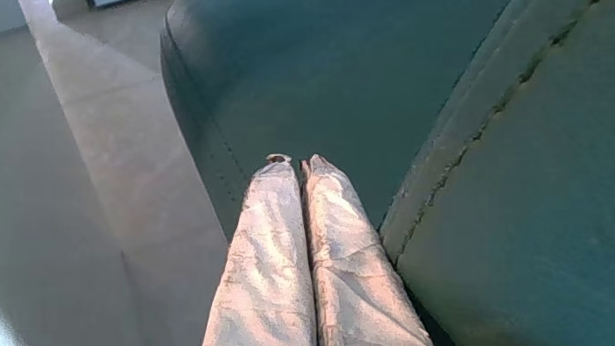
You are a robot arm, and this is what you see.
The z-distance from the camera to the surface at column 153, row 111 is 139 centimeters.
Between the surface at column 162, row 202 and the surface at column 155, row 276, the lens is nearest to the surface at column 155, row 276.
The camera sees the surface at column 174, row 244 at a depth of 105 centimeters.
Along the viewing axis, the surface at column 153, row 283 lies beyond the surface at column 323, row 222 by 87 centimeters.
